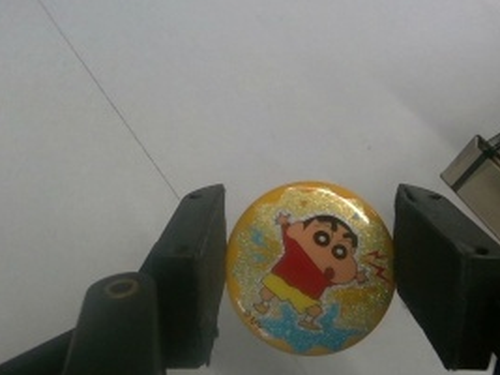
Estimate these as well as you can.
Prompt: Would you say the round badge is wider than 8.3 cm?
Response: Nope.

